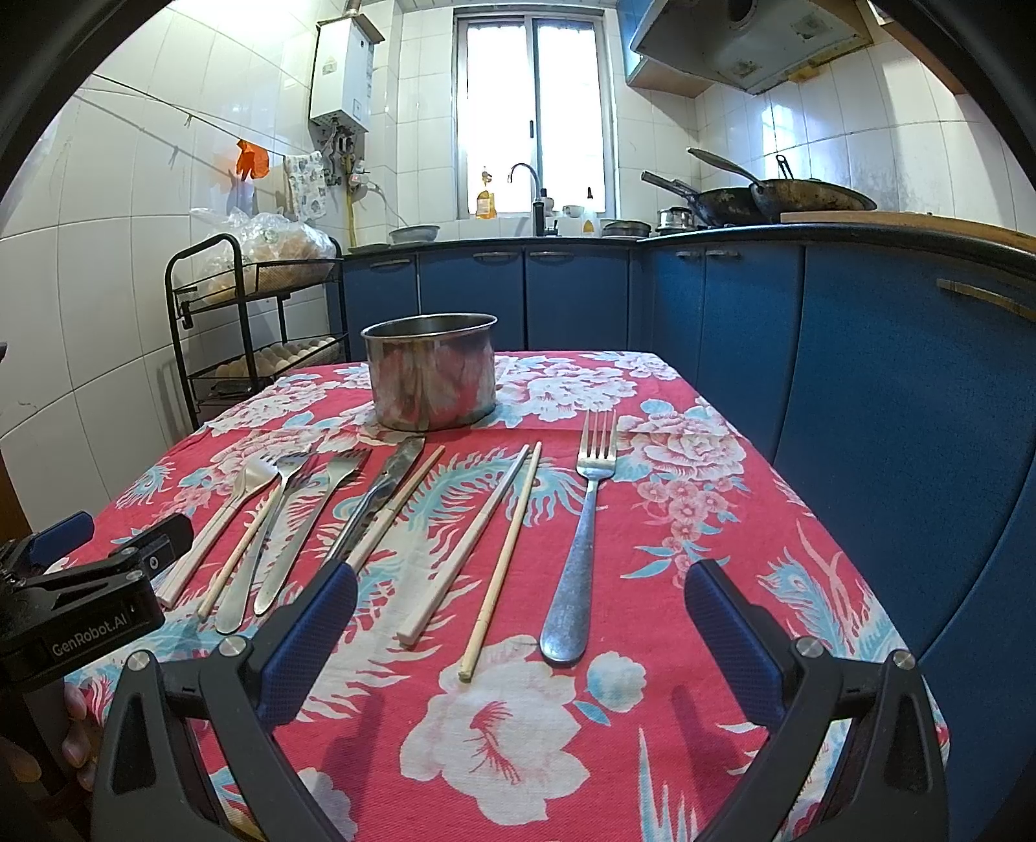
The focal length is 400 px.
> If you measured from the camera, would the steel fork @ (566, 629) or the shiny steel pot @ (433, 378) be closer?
The steel fork
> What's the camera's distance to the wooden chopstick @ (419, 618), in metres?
~0.148 metres
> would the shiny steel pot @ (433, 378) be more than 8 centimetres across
Yes
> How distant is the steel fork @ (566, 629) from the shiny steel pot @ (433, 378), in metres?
~0.217 metres
